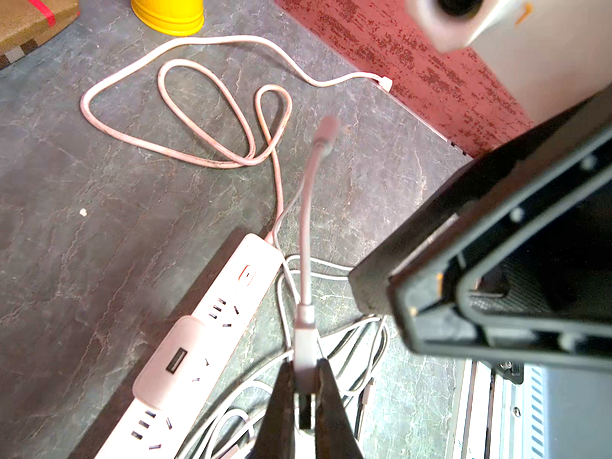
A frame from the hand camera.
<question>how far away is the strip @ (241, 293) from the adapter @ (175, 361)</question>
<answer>About 8.6cm.</answer>
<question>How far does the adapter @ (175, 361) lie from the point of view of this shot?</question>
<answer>About 14.9cm.</answer>
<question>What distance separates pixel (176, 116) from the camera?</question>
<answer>About 30.7cm.</answer>
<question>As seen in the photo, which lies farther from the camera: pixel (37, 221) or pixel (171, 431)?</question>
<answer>Pixel (37, 221).</answer>
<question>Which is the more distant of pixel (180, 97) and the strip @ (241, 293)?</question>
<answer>Pixel (180, 97).</answer>
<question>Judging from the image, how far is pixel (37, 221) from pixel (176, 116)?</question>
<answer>About 16.7cm.</answer>
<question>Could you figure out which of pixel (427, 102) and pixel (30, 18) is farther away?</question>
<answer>Pixel (427, 102).</answer>
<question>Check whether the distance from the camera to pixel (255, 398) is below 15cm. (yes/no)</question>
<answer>No.</answer>
